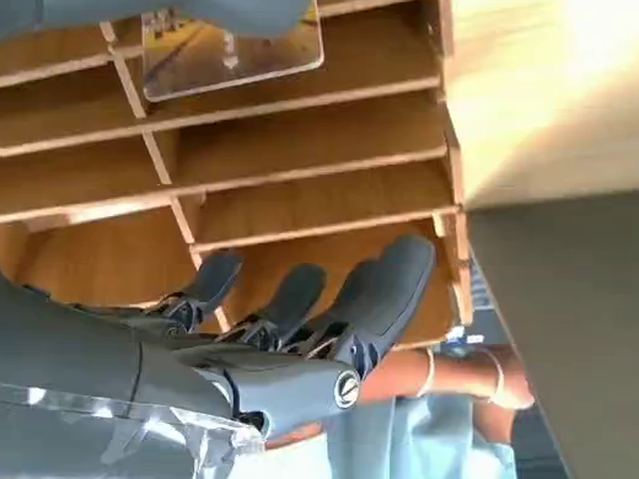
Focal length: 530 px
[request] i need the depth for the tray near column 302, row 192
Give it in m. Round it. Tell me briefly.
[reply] About 0.21 m.
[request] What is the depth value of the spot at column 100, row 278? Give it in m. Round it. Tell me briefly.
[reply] Maybe 0.24 m.
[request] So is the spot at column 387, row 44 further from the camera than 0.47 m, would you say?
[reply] no
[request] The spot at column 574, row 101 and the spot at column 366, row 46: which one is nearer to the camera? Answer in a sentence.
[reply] The nearer one is the spot at column 366, row 46.
